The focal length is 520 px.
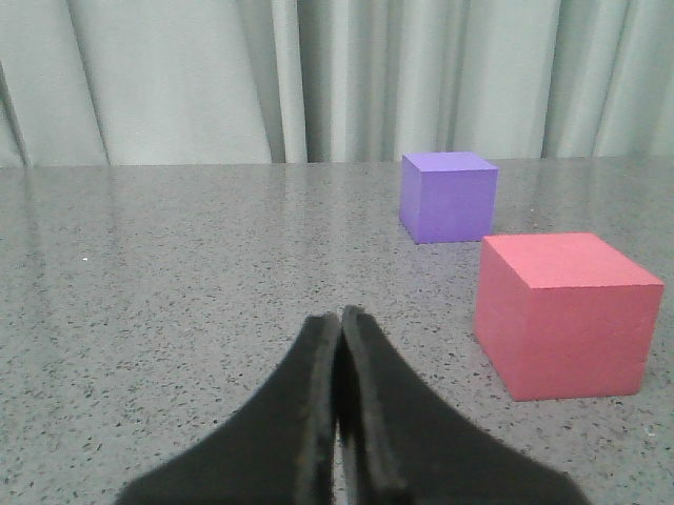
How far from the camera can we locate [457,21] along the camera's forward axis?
2.086 ft

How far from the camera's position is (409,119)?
655mm

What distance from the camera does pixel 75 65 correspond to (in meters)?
0.591

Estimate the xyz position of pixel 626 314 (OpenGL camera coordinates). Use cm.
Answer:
(12.5, -3.7, -22.6)

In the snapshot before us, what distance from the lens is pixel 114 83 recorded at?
24.01 inches

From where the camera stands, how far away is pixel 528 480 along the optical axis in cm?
6.0

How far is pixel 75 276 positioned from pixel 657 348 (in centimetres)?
36.1

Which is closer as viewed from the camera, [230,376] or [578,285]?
[578,285]

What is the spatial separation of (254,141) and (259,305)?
0.364m

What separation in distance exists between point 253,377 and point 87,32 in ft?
1.663

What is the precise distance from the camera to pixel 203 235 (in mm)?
426

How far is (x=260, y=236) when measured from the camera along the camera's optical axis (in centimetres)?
42.6

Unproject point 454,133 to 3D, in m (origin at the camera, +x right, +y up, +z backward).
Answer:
(0.155, 0.128, -0.687)

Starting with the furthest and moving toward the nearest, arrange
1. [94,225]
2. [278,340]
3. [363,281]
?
[94,225], [363,281], [278,340]

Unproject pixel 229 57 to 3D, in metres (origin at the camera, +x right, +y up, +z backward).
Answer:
(-0.127, 0.200, -0.603)

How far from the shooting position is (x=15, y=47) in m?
0.573

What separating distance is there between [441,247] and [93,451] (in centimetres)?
27.4

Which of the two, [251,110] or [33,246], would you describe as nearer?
[33,246]

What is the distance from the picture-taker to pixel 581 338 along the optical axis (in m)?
0.229

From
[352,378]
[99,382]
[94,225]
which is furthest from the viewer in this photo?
[94,225]

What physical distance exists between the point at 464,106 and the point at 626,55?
0.659 feet

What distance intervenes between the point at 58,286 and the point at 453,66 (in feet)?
1.691

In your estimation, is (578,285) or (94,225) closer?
(578,285)
